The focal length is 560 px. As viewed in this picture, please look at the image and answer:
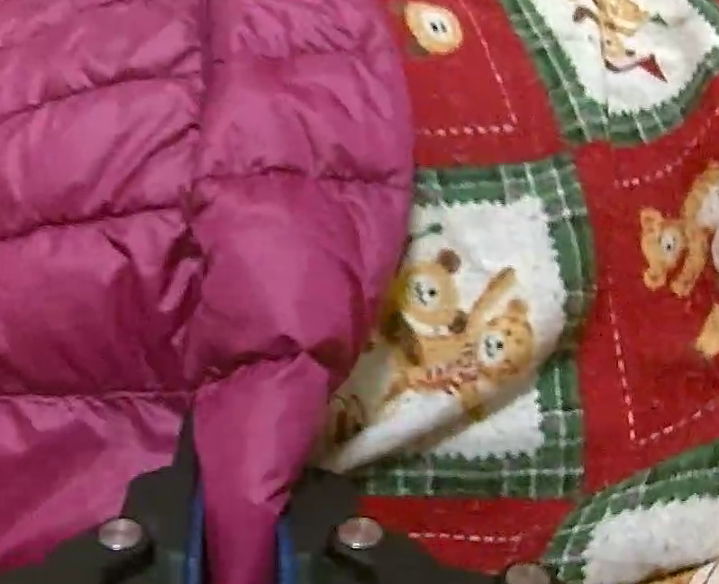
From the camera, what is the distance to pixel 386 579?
0.230ft

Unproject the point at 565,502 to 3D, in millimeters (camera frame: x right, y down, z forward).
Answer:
(51, 49, 120)

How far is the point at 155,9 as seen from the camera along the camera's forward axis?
161mm

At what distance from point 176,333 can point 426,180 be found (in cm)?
7.2

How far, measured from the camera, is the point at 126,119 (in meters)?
0.135

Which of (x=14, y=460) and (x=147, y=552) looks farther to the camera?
(x=14, y=460)

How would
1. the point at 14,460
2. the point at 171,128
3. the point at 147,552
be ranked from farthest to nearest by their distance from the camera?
1. the point at 171,128
2. the point at 14,460
3. the point at 147,552

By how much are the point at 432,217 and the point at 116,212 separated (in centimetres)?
7.8

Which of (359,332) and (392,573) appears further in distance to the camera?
(359,332)

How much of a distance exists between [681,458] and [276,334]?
3.88 inches

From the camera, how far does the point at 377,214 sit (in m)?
0.123

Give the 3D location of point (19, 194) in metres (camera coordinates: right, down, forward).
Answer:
(-0.091, -0.027, 0.129)

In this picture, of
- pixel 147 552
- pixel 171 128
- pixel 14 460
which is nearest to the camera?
pixel 147 552

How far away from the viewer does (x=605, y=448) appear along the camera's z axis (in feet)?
0.395

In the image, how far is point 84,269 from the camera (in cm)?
11.6

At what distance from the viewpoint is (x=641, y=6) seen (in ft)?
0.534

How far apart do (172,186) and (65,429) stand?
0.210 ft

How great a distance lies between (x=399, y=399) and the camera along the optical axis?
0.125 meters

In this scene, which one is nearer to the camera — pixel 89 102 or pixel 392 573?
pixel 392 573

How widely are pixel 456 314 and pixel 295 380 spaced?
1.91 inches

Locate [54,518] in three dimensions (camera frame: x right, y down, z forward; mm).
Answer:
(-67, 53, 105)

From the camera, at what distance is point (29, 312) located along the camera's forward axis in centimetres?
11.4

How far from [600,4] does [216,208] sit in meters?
0.152
